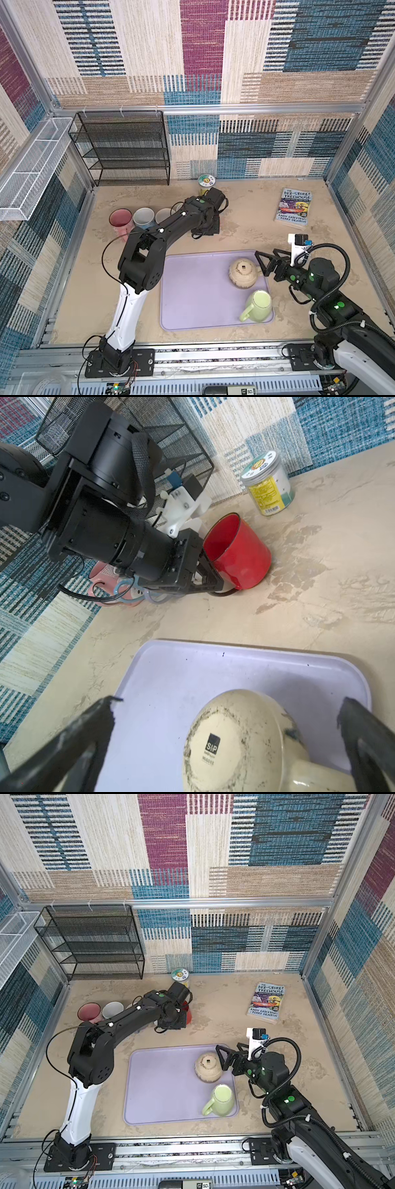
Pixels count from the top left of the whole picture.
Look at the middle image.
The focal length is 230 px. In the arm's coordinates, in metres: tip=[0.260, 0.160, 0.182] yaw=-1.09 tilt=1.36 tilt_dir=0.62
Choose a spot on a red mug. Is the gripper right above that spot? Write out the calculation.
Red mug: pixel (240, 558)
Where the gripper would land: (307, 770)
Offset right in the image: about -0.032 m
Offset up in the image: about 0.237 m
Image right, in the arm's axes = (cos(yaw), sin(yaw)) = (cos(-1.09), sin(-1.09)) = (0.462, -0.887)
Image up, in the arm's axes = (-sin(yaw), cos(yaw)) = (0.887, 0.462)
Move = offset right * image right + offset up * image up = -0.032 * (0.462, -0.887) + 0.237 * (0.887, 0.462) = (0.195, 0.138) m
Goal = tip + move = (0.260, 0.160) + (0.195, 0.138) = (0.455, 0.298) m
Distance to move = sqrt(0.195^2 + 0.138^2) = 0.239 m
Lined up (within 0.02 m)? 0.239 >= 0.02, so no
